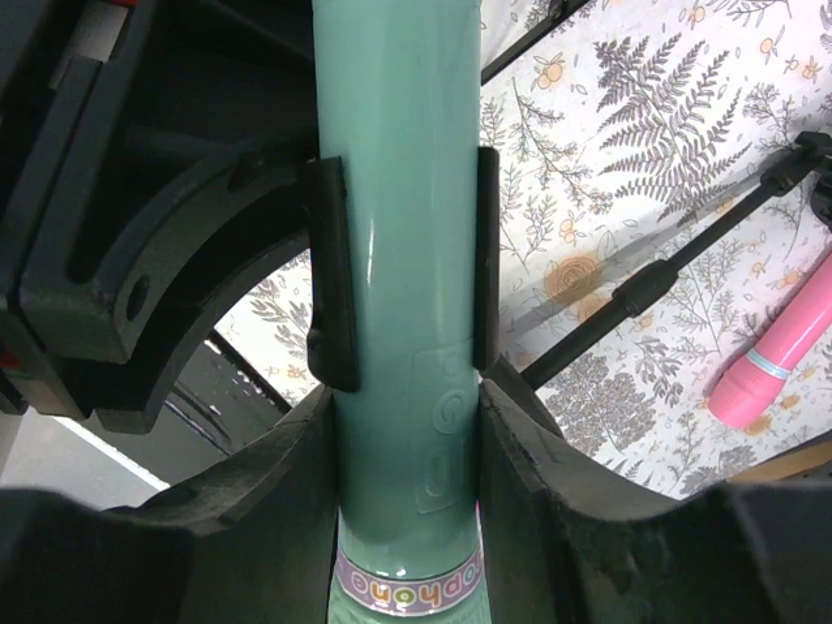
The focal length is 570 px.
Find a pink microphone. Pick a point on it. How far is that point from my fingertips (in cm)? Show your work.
Where the fingertips would meet: at (406, 387), depth ≈ 14.9 cm
Pink microphone: at (743, 395), depth ≈ 48.9 cm
Ahead = object depth − fingertip depth = 48.9 − 14.9 = 34.0 cm
Right of the fingertips ≈ 29.3 cm
Down from the fingertips ≈ 5.0 cm
Distance = √(ahead² + right² + down²) = √(34.0² + 29.3² + 5.0²) = 45.2 cm
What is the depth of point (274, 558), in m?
0.072
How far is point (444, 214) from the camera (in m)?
0.107
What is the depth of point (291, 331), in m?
0.399
